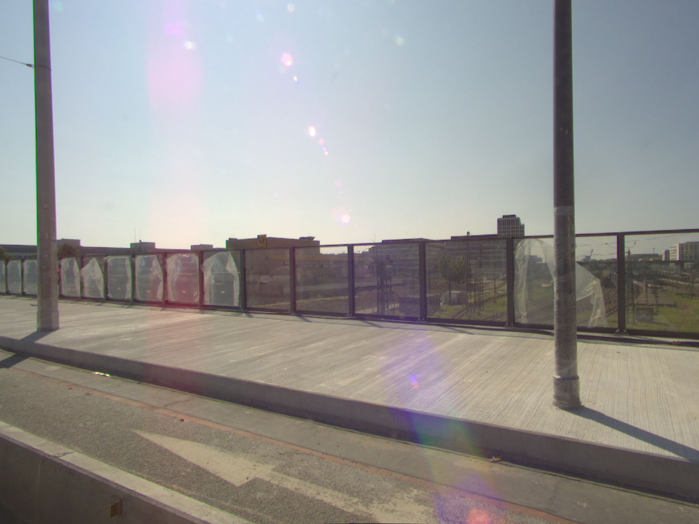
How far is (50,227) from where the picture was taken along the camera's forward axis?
10393mm

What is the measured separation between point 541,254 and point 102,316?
11.6 metres

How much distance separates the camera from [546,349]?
657 cm

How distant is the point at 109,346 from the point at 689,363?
9.24 m

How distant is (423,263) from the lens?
9808 mm

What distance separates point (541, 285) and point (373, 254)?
1757 centimetres

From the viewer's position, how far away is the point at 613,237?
7.71 meters

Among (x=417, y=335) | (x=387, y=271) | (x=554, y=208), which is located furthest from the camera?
(x=387, y=271)

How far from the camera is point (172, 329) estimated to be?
9.69 meters

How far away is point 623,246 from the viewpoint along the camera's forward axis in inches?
297

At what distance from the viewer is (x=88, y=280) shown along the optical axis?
18904 mm

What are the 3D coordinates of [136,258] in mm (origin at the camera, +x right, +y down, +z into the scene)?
(-7952, -112, 16564)

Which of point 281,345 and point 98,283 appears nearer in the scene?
point 281,345

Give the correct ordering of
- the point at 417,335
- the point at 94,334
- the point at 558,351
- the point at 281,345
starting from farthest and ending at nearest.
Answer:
the point at 94,334, the point at 417,335, the point at 281,345, the point at 558,351

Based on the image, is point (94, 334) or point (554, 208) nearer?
point (554, 208)

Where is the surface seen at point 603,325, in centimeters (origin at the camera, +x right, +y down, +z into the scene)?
(475, 114, 775)

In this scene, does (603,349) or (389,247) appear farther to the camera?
(389,247)

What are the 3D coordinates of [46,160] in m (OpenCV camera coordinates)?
(-6.99, -2.26, 10.38)

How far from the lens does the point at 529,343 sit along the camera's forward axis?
709 cm

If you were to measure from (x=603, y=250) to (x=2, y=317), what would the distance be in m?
15.5

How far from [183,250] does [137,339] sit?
6882mm

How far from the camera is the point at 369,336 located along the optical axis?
8.27m

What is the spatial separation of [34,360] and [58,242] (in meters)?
3.48
